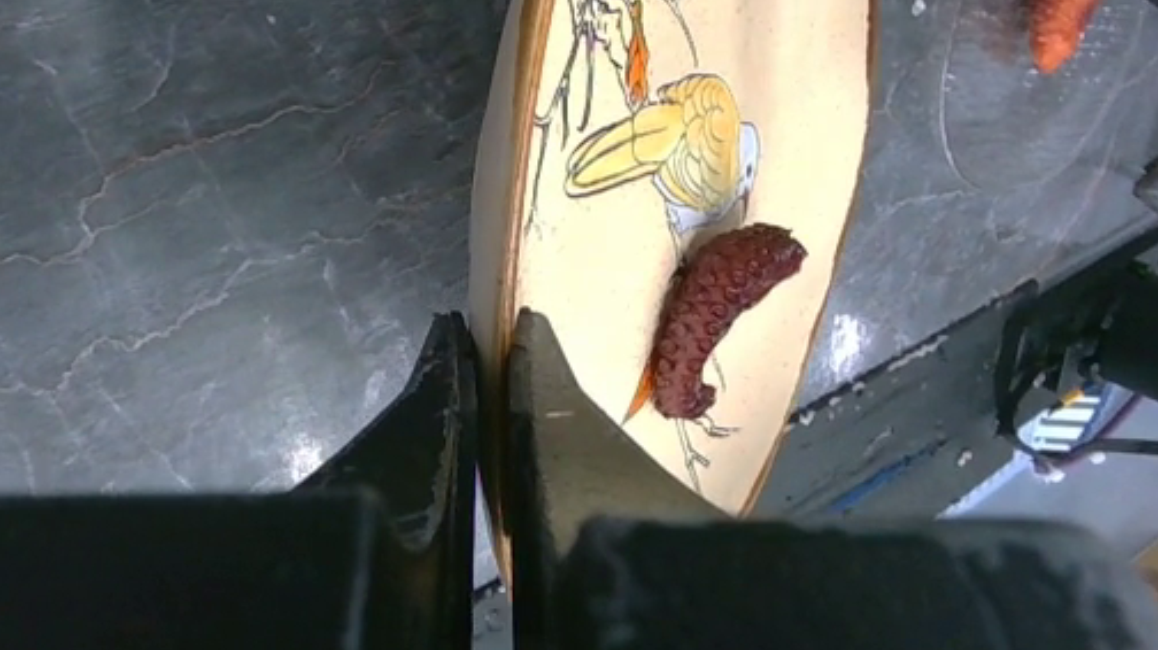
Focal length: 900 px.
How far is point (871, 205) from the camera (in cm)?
33.3
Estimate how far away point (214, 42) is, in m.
0.178
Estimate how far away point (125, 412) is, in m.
0.191
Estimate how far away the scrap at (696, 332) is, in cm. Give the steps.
Real span ~ 5.2 cm
Opposite edges: (652, 403), (766, 225)
Span in pixels = sqrt((766 - 652)**2 + (403 - 225)**2) = 211 px
Distance from the camera = focal length * real span / span in pixels = 900 * 5.2 / 211 = 22.2 cm
